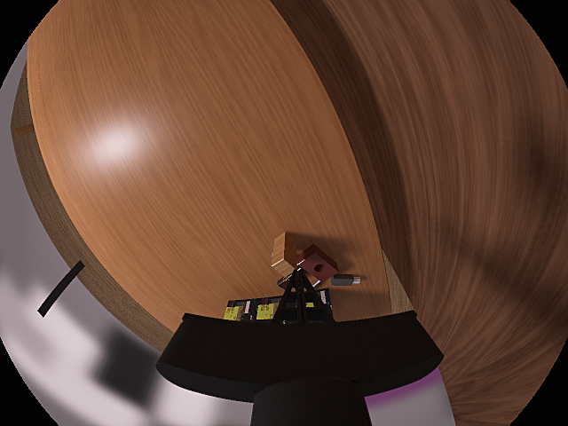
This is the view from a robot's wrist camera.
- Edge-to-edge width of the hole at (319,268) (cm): 1.8
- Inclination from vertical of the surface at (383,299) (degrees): 90
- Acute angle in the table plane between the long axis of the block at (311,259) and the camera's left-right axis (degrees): 44
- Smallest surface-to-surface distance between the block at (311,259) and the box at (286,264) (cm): 2.1
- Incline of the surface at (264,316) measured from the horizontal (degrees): 90
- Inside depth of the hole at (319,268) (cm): 0.9
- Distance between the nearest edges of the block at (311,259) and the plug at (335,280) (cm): 1.5
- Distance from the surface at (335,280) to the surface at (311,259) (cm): 7.6
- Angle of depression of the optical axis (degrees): 63
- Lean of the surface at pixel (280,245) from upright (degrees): 0
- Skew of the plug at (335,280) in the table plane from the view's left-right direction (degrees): 6
